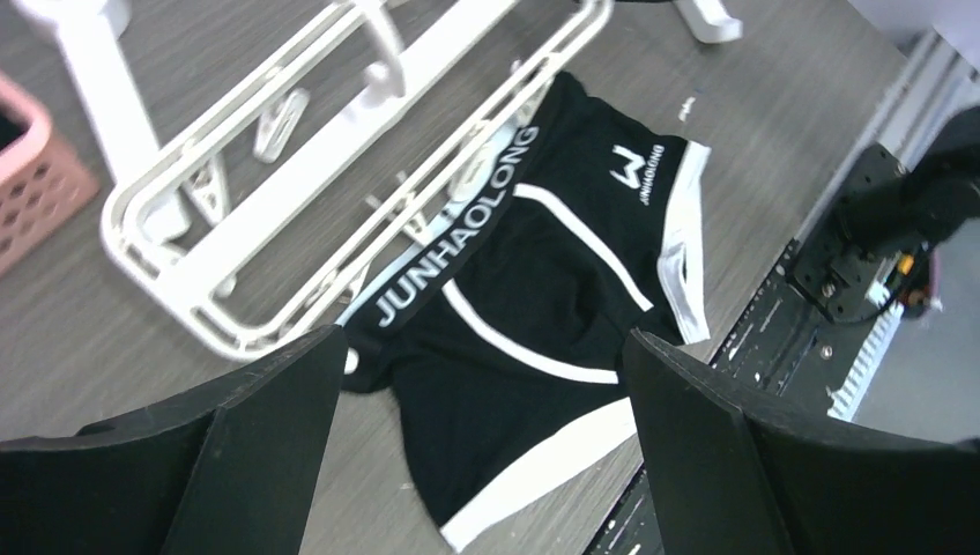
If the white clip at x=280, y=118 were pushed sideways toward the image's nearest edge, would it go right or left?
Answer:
left
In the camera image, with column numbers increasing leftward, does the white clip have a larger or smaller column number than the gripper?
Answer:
larger
